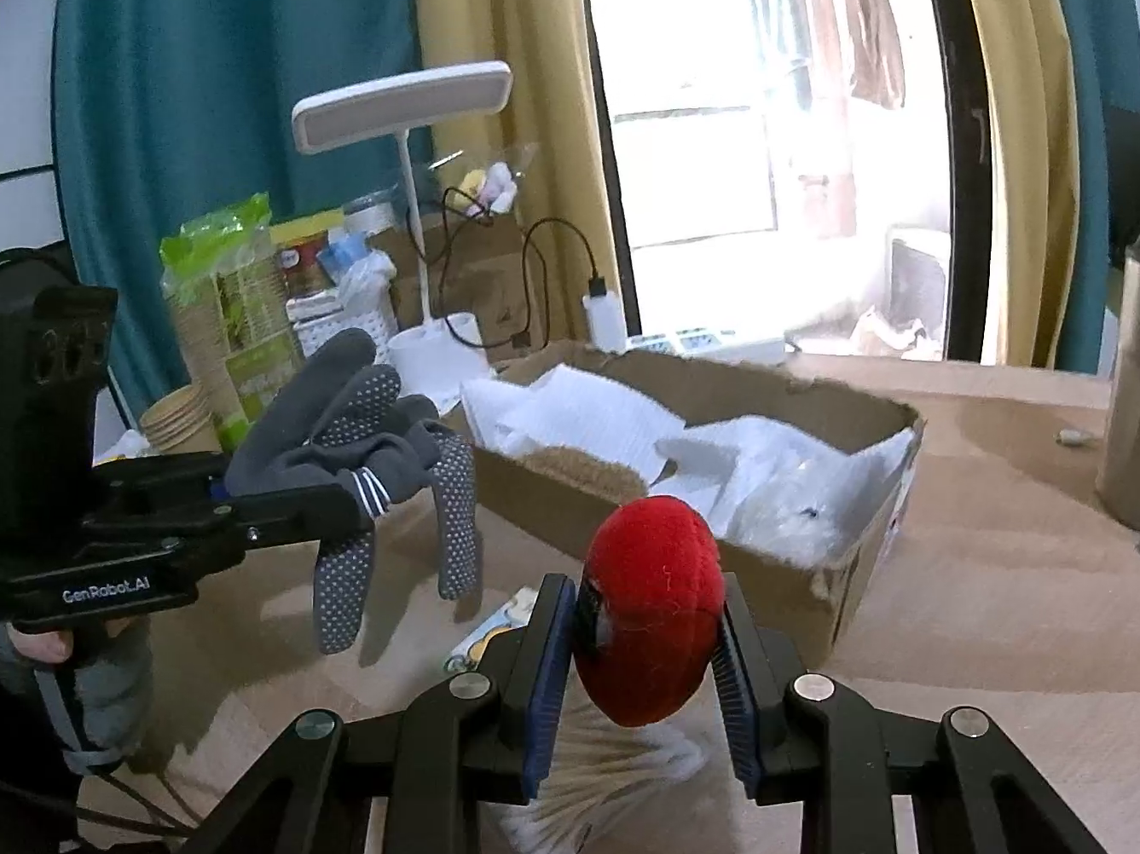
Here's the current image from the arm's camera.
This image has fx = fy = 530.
<question>Figure out whether the box at <808, 605> or the red plush ball at <652, 562> is nearer the camera.</question>
<answer>red plush ball</answer>
<question>How much is the width of the red plush ball at <652, 562> in inches?</question>
<answer>0.9</answer>
<question>In the actual world, the box at <808, 605> is how far from the red plush ball at <652, 562> in inches?</question>
<answer>3.9</answer>
